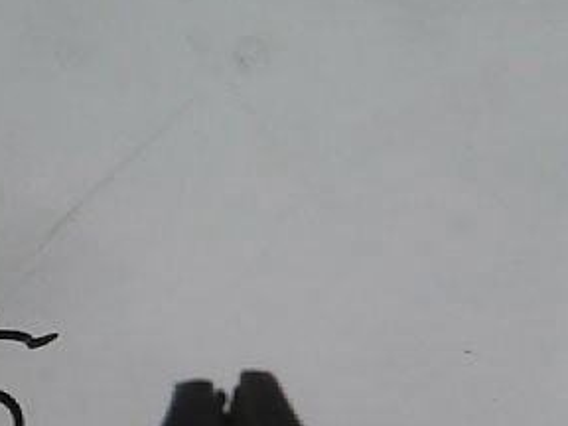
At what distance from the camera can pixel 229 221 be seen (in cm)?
37.3

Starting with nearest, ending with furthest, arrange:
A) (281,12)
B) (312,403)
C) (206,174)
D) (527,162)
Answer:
1. (312,403)
2. (527,162)
3. (206,174)
4. (281,12)

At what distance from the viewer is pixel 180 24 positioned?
1.404ft

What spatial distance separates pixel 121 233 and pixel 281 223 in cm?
6.5

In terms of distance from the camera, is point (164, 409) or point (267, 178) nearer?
point (164, 409)

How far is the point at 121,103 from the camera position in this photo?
41.3 cm

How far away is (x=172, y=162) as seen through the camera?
39.2cm

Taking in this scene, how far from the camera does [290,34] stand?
41.2cm

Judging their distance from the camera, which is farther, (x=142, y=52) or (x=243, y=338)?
(x=142, y=52)

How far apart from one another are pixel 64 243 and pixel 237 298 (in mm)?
79

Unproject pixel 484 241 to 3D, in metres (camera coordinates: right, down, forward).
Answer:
(0.071, 0.010, 0.346)

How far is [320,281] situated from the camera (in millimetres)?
352

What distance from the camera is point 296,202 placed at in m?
0.370

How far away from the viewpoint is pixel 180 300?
0.361m

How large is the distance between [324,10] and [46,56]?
0.129 m

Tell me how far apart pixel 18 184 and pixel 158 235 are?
72 millimetres

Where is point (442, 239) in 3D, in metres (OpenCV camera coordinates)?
(0.057, 0.009, 0.350)

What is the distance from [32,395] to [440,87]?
19.5 centimetres

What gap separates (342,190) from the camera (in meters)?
0.369

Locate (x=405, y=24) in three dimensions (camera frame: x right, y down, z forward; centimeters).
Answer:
(5.0, -7.8, 40.1)

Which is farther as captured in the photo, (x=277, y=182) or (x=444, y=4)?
(x=444, y=4)

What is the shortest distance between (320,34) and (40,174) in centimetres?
13.3

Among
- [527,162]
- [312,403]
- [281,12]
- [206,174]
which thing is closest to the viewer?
[312,403]
